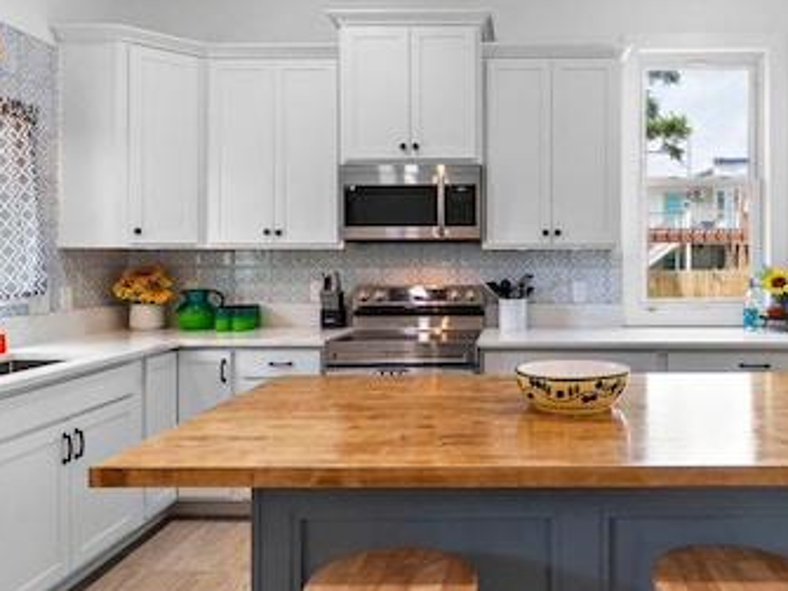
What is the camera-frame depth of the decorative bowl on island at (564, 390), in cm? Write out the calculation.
Opposite edges: (516, 381), (628, 381)
Actual size across the view ~ 26.1 cm
Apparent size = 628 - 516 = 112 px
Focal length ~ 820 px
Depth = focal length * actual size / apparent size = 820 * 26.1 / 112 = 191.1 cm
